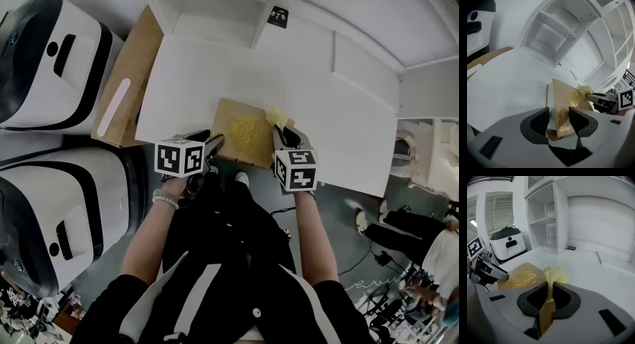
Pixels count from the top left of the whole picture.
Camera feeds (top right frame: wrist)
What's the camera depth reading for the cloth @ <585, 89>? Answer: 18.3 cm
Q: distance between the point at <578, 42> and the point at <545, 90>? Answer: 60.8 cm
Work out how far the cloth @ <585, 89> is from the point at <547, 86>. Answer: 16.5 cm
